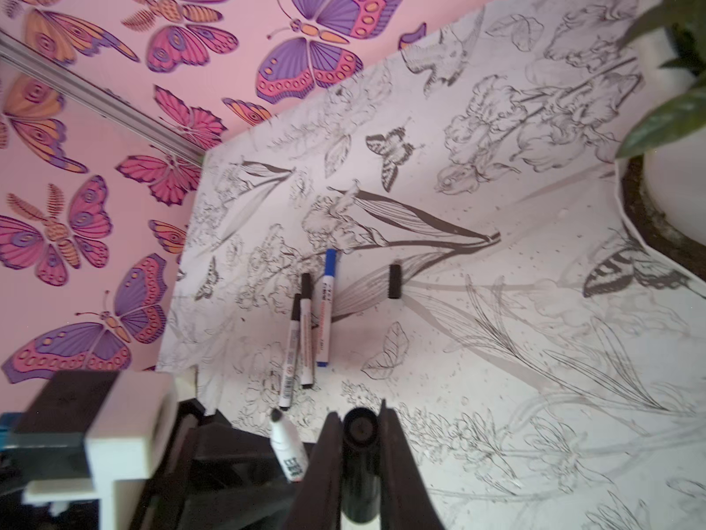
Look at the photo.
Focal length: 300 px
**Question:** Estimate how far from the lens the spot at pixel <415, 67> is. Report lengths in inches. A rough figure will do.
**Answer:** 15 in or so.

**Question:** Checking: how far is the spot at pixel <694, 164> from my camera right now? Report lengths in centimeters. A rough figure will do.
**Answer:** The camera is 15 cm from the spot at pixel <694, 164>.

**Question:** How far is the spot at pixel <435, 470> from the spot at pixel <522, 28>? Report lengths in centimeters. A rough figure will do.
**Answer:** I'd say 42 cm.

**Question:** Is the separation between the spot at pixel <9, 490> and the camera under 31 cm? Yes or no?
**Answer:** yes

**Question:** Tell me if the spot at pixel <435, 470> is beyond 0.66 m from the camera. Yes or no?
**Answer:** no

